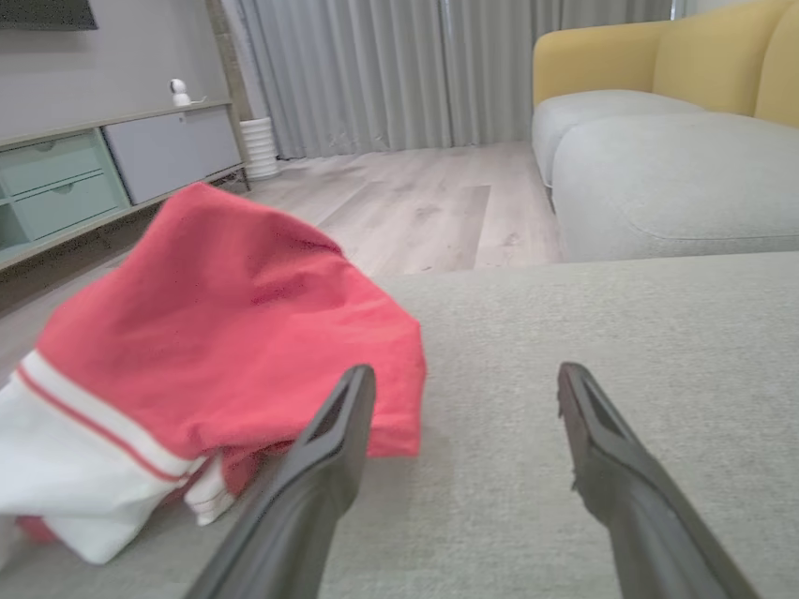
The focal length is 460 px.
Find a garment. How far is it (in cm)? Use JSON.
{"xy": [170, 384], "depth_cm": 19.3}
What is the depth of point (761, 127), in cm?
104.4
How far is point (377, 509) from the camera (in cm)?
20.3
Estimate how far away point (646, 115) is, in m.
1.323
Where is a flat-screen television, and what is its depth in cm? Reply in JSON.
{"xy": [49, 12], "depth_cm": 172.5}
